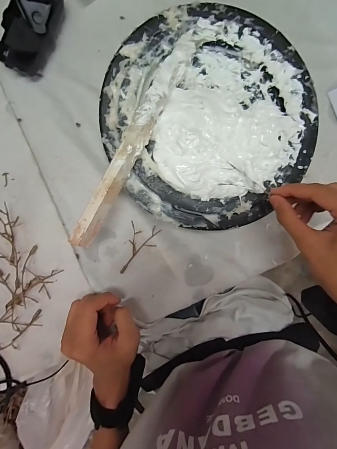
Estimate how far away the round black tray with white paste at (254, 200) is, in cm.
31.2
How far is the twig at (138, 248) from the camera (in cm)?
32.8
